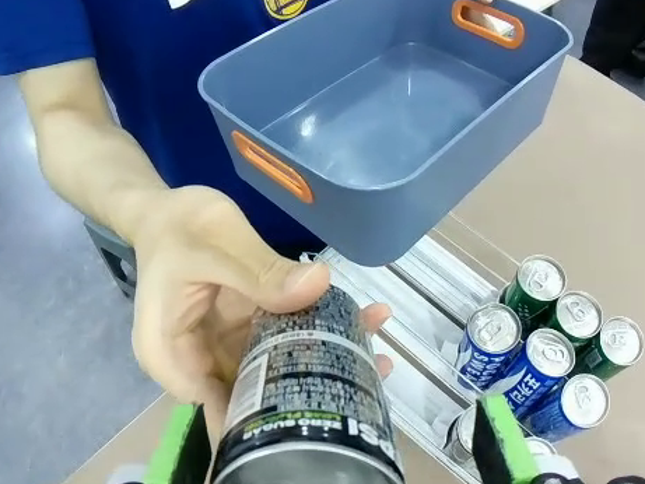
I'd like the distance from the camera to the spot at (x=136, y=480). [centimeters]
~10.3 centimeters

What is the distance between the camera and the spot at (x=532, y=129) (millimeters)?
~391 millimeters

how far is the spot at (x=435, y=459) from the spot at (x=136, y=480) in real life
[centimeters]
~48.2 centimeters

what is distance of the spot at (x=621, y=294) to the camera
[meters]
~0.598 meters

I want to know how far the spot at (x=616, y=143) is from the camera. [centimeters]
~73.1 centimeters

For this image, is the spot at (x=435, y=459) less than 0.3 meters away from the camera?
no

